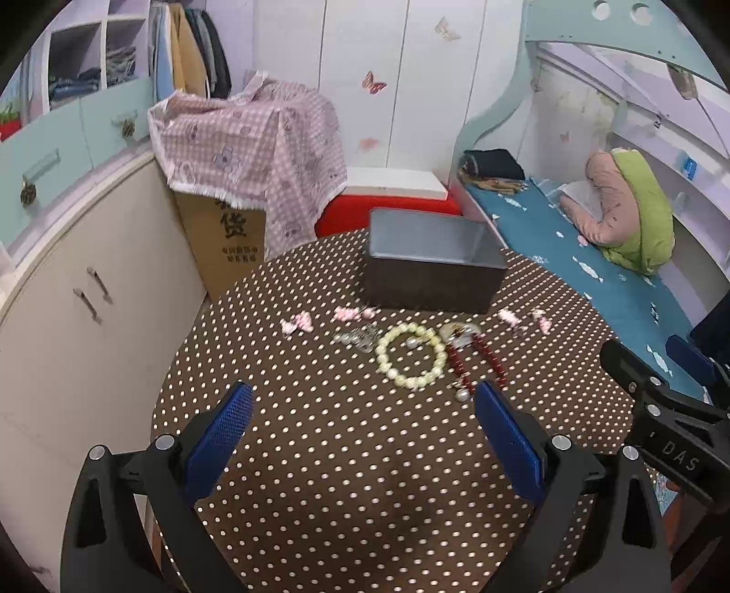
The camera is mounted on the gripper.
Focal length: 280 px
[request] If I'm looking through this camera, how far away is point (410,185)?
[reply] Roughly 52.1in.
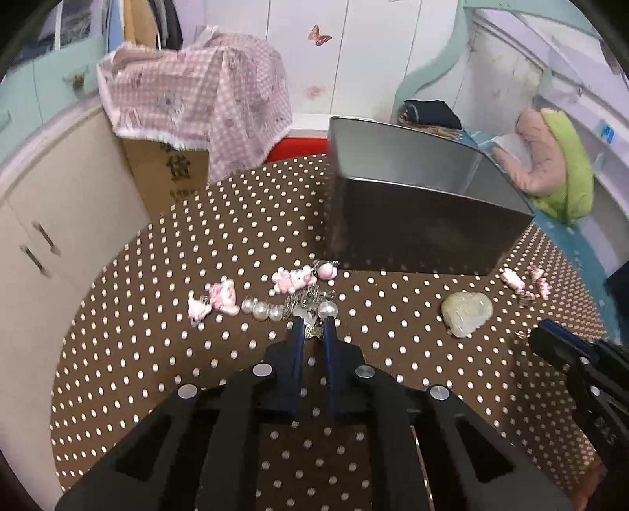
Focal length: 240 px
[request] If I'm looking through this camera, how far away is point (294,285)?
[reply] Roughly 5.7in.
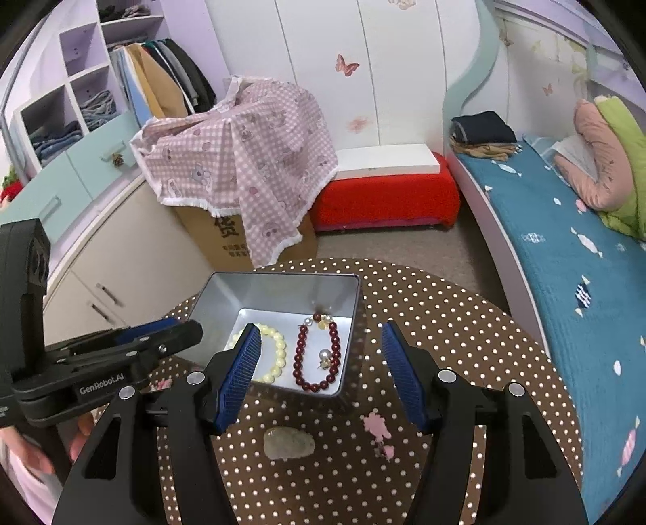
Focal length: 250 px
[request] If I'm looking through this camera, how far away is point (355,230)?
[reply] Roughly 55.8in.
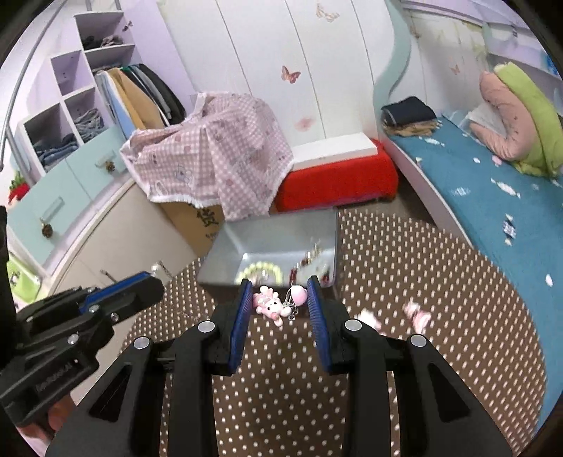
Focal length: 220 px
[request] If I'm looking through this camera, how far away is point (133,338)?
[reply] Roughly 10.3in.
